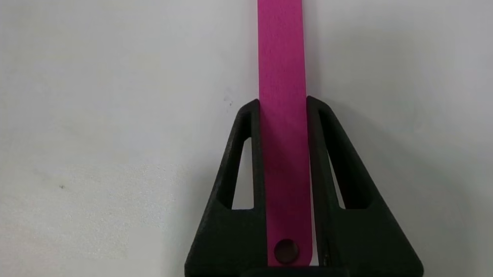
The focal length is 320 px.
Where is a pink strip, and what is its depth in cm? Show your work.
Position in the image: (280, 24)
Endpoints: (261, 107), (305, 105)
Apparent size = √((305 − 261)² + (107 − 105)²) = 44 px
Real size ≈ 1.6 cm
Depth = focal length × real size / apparent size = 320 × 1.6 / 44 = 11.6 cm
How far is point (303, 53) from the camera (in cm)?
12.2
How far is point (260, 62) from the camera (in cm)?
12.1
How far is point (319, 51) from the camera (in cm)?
12.9
